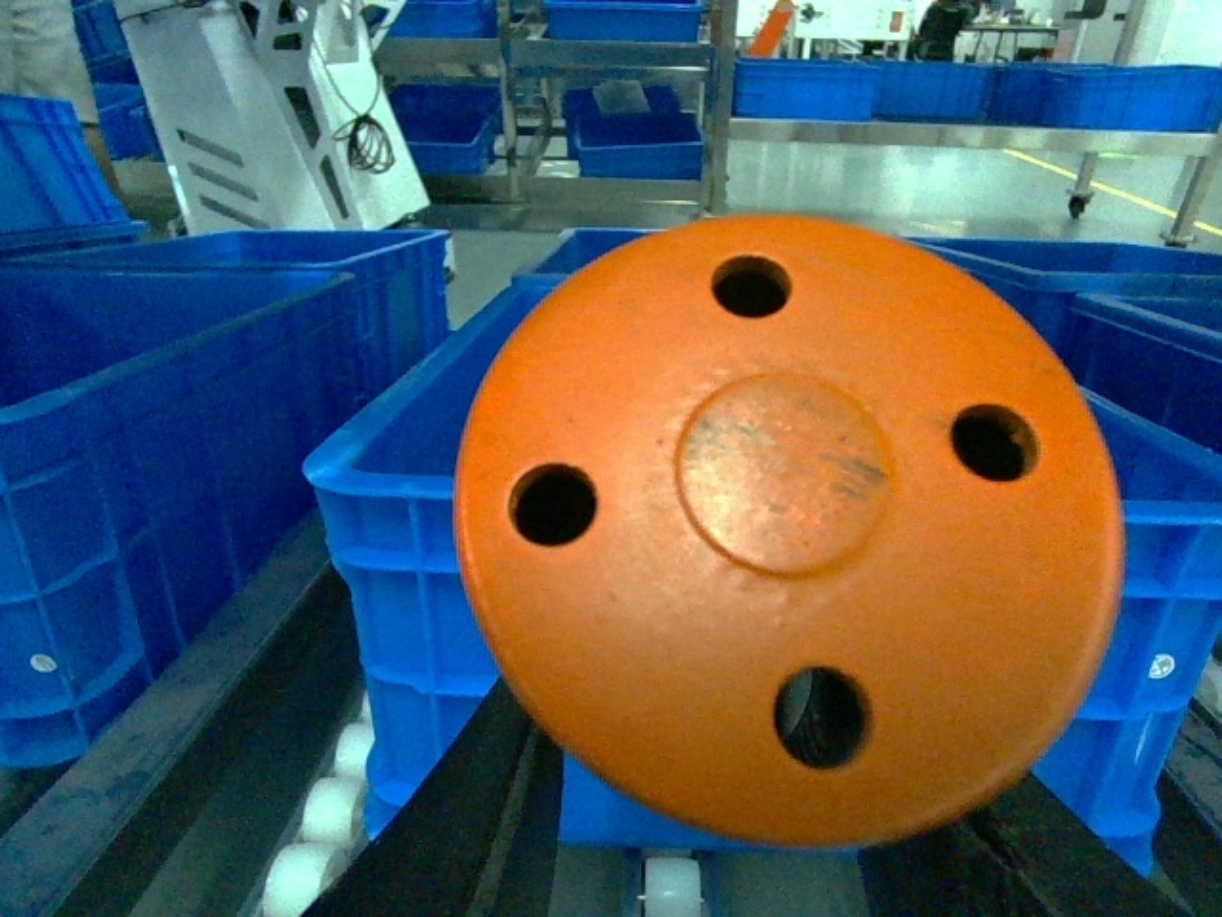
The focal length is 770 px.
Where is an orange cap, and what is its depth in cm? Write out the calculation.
Location: (787, 528)
Opposite edges: (487, 378), (1091, 680)
Apparent size = √((1091 - 487)² + (680 - 378)²) = 675 px
True size ≈ 6.3 cm
Distance = focal length × true size / apparent size = 770 × 6.3 / 675 = 7.2 cm
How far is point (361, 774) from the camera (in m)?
0.355
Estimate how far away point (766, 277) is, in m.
0.078
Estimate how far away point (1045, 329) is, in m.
0.678
